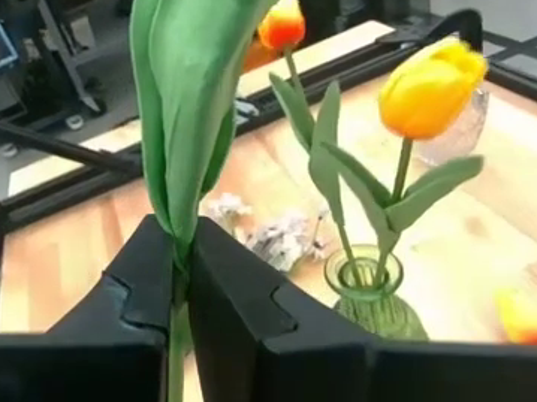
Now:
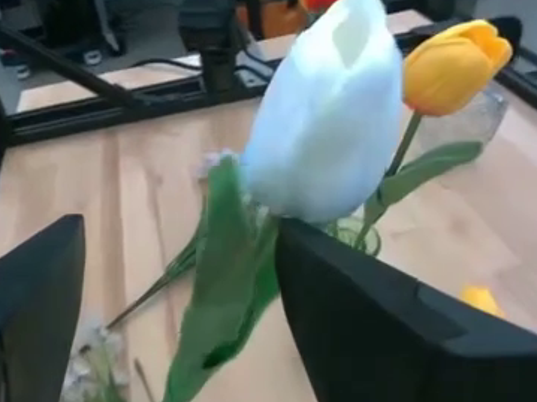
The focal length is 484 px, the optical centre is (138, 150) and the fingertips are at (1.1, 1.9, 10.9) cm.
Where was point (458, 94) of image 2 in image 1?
[444, 115]
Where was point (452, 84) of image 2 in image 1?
[435, 106]
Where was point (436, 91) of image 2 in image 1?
[421, 117]
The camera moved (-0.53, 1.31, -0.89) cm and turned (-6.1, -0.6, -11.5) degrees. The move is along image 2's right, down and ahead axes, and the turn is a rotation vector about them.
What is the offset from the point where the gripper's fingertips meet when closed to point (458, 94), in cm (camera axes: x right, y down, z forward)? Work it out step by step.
Match in image 1: (444, 115)
Lens distortion: small
Corrected for the turn = (444, 115) rotated by (6.1, 0.6, 11.5) degrees = (459, 126)
Disparity in y = 126 - 94 = 32 px
Pixels from centre = 126 - 150 = -24 px
Depth = (focal length · move down - pixels from centre · move ahead) / disparity = (484 · 1.31 - (-24) · (-0.89)) / 32 = (634.04 - 21.36) / 32 = 612.68 / 32 = 19.1 cm
Right of the camera = (x - centre x) · depth / focal length = (458 - 138) · 19.1 / 484 = 12.6 cm
Down from the camera = (y - centre y) · depth / focal length = (94 - 150) · 19.1 / 484 = -2.2 cm
Offset = (right, down, depth) - fingertips = (12.6, -2.2, 19.1) - (1.1, 1.9, 10.9) = (11.5, -4.1, 8.2) cm
Would closing now pinch that exact spot? no
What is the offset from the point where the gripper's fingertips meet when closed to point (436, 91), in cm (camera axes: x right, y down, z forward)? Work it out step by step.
Match in image 1: (421, 117)
Lens distortion: small
Corrected for the turn = (421, 117) rotated by (6.1, 0.6, 11.5) degrees = (436, 123)
Disparity in y = 123 - 91 = 32 px
Pixels from centre = 123 - 150 = -27 px
Depth = (focal length · move down - pixels from centre · move ahead) / disparity = (484 · 1.31 - (-27) · (-0.89)) / 32 = (634.04 - 24.03) / 32 = 610.01 / 32 = 19.1 cm
Right of the camera = (x - centre x) · depth / focal length = (436 - 138) · 19.1 / 484 = 11.8 cm
Down from the camera = (y - centre y) · depth / focal length = (91 - 150) · 19.1 / 484 = -2.3 cm
Offset = (right, down, depth) - fingertips = (11.8, -2.3, 19.1) - (1.1, 1.9, 10.9) = (10.7, -4.2, 8.2) cm
Would closing now pinch that exact spot? no
